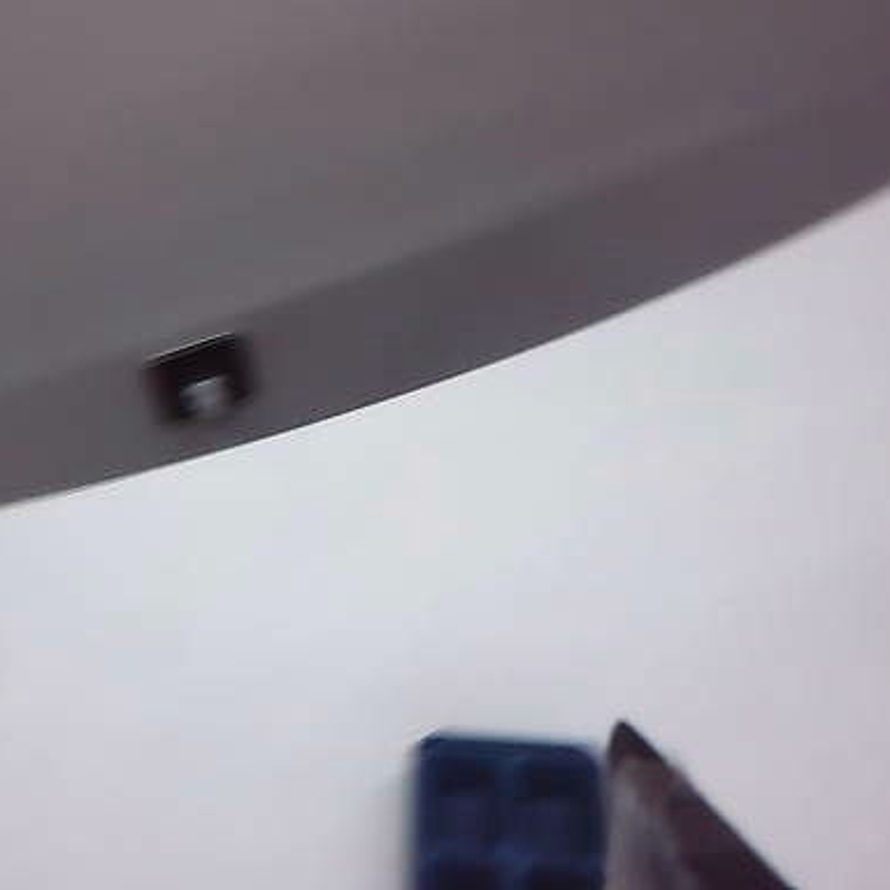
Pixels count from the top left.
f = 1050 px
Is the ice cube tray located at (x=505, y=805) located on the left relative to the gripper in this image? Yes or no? No
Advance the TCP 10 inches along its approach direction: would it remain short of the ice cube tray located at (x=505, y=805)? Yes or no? No
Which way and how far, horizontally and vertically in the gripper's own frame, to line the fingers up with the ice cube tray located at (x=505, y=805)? 2.8 inches to the right, then 8.8 inches down
